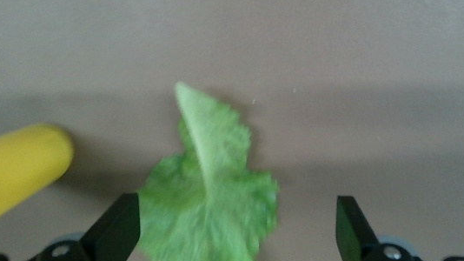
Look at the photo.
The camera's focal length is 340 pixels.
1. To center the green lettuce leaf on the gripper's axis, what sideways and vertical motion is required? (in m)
left by 0.031, then down by 0.048
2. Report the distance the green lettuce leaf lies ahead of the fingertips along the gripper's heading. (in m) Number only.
0.087
